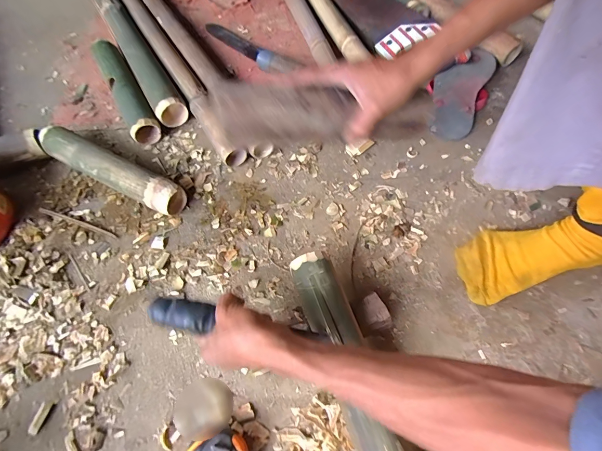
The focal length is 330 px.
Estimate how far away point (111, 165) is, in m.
0.51
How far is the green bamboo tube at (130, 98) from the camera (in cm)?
62.8
